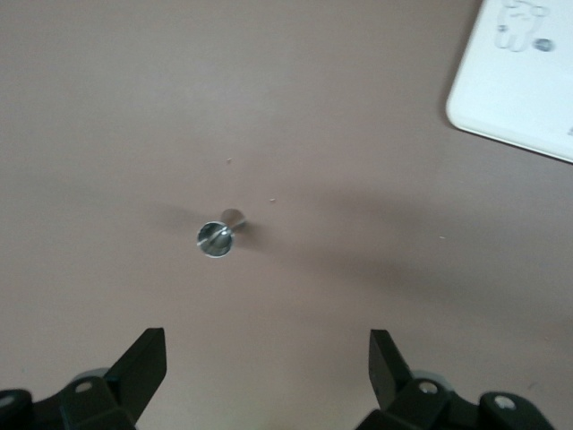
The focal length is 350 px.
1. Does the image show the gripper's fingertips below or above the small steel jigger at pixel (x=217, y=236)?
below
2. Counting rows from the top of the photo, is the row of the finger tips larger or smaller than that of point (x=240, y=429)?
smaller
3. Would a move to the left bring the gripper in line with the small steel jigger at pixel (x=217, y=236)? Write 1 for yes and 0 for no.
1
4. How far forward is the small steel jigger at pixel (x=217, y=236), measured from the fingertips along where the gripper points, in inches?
11.7 inches
